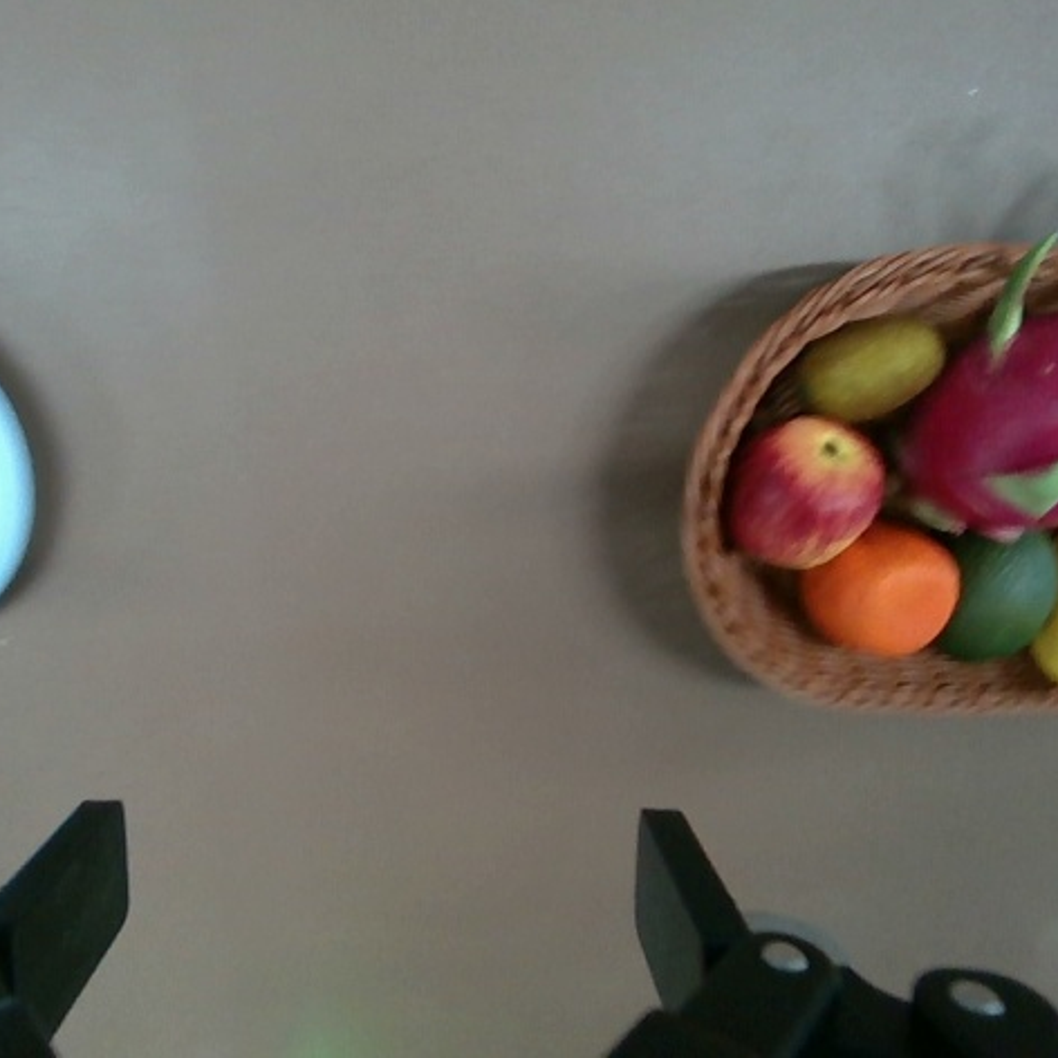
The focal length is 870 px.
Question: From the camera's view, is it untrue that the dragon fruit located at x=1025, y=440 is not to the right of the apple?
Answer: yes

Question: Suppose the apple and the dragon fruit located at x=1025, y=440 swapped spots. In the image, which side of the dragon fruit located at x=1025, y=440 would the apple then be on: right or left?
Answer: right

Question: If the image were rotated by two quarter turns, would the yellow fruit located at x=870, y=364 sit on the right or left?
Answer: left

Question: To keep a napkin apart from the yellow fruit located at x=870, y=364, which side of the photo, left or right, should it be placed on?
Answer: left

